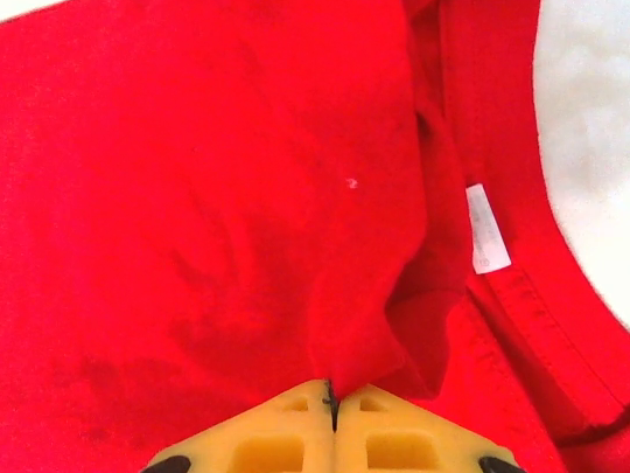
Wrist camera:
Q1. The point at x=258, y=22 — depth? Report lengths in millimeters. Roughly is fine. Format: JSON
A1. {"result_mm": 138}

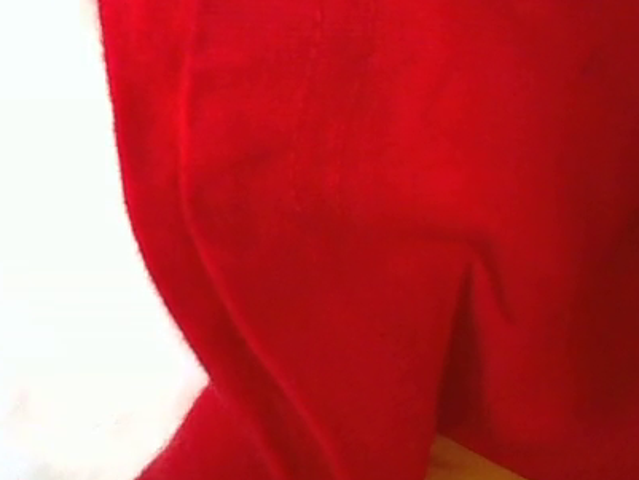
Q2. The point at x=185, y=364 — depth? Report lengths in millimeters. Roughly is fine. Format: JSON
A2. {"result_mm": 99}

